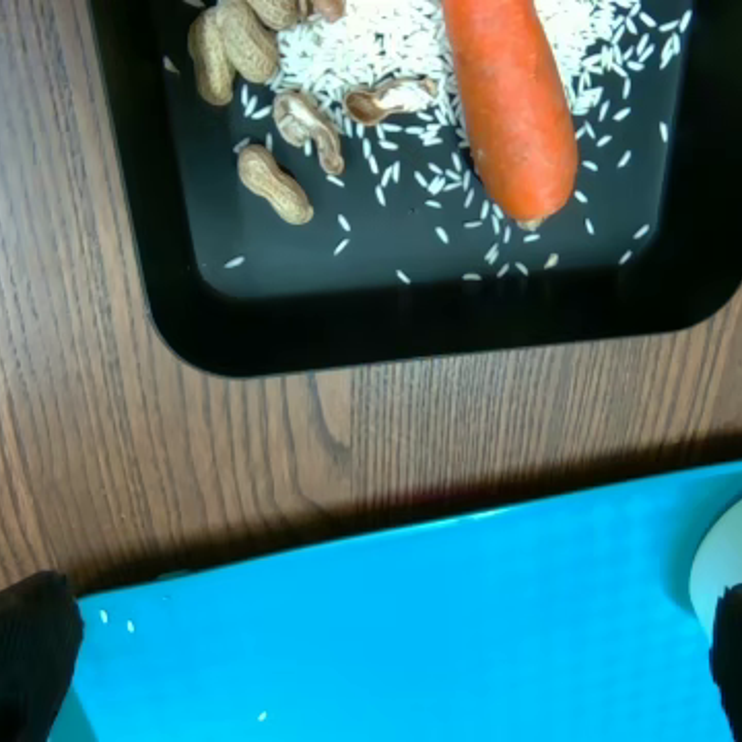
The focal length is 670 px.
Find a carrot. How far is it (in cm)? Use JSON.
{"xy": [512, 91], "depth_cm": 18.7}
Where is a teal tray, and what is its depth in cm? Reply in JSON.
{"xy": [493, 625], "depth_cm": 32.3}
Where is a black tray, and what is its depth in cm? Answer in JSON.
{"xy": [310, 310], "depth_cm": 22.9}
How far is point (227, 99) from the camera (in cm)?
19.5
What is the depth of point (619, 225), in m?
0.240
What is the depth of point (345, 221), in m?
0.221
